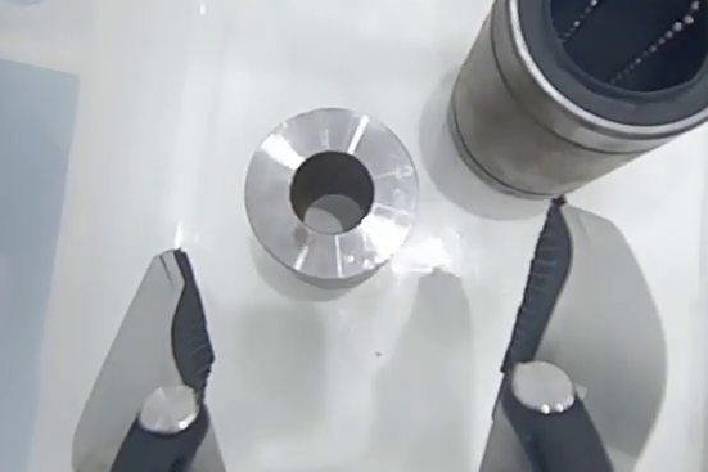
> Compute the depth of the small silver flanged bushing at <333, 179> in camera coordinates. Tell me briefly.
The camera is separated from the small silver flanged bushing at <333, 179> by 13.9 cm.
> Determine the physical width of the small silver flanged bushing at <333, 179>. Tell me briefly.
The small silver flanged bushing at <333, 179> measures 3.7 cm across.
